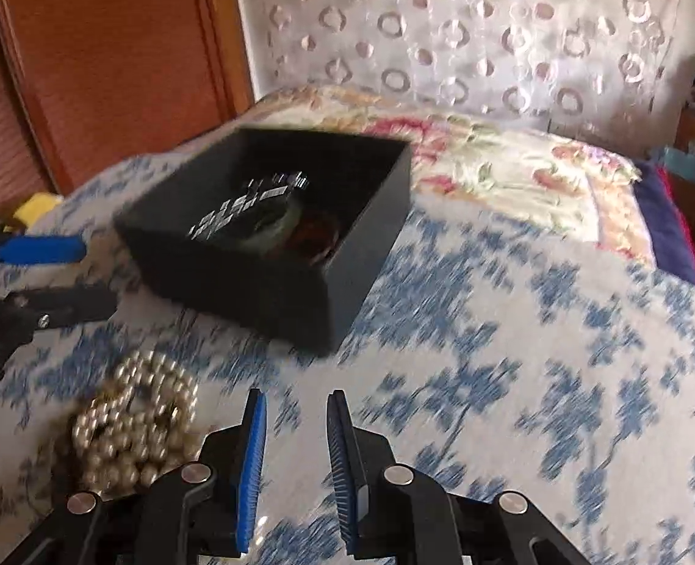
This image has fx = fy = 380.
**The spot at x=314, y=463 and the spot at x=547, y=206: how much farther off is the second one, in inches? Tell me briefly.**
26 inches behind.

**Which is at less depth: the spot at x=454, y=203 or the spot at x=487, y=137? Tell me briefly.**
The spot at x=454, y=203 is the nearer one.

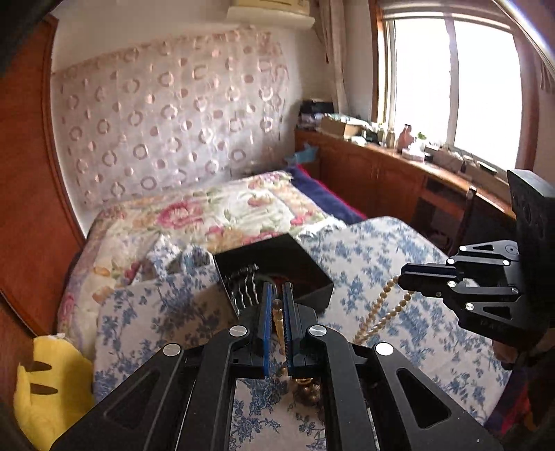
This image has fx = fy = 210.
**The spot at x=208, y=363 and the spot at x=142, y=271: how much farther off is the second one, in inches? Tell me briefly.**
24 inches behind.

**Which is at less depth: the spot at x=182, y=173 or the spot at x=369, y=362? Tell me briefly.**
The spot at x=369, y=362 is the nearer one.

